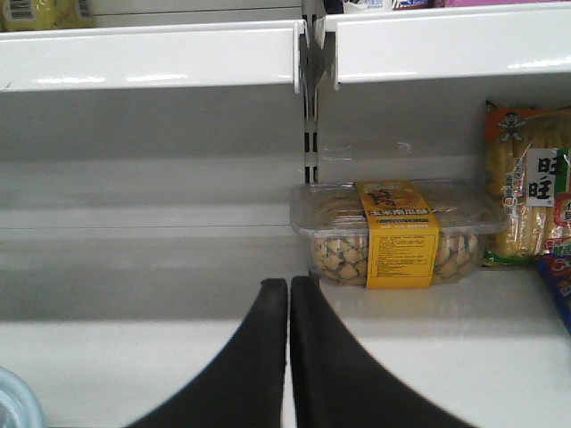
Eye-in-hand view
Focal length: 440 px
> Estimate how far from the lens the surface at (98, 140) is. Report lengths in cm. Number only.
62.3
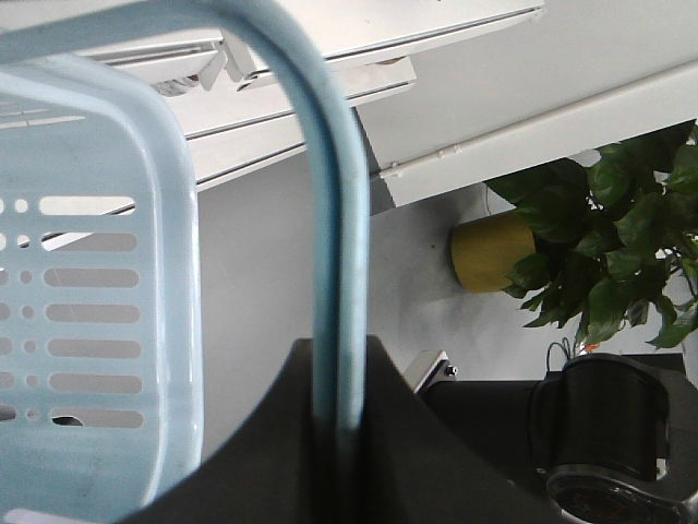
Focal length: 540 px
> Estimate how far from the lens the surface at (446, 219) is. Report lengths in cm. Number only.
182.3
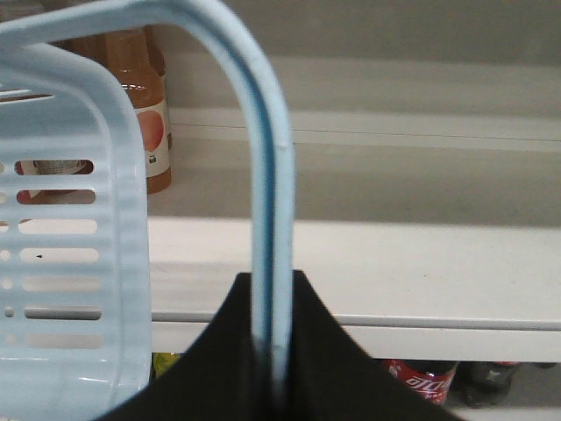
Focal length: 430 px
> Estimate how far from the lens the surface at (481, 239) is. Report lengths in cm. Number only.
46.5
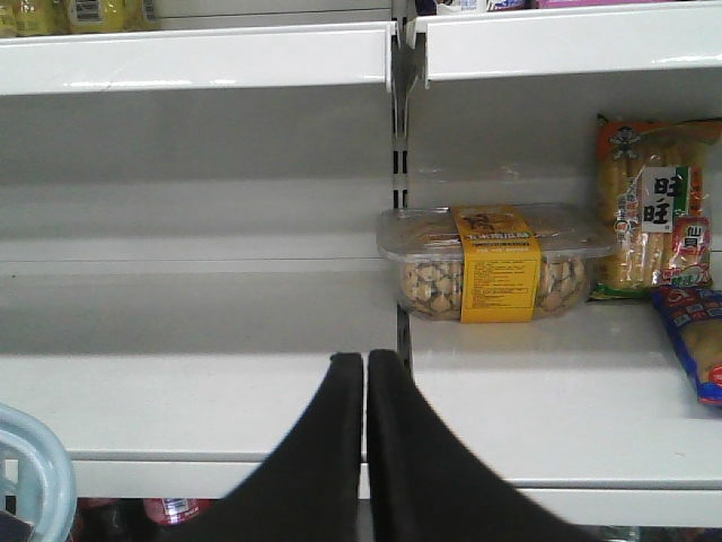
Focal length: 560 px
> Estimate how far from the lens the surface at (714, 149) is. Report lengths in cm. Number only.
64.1
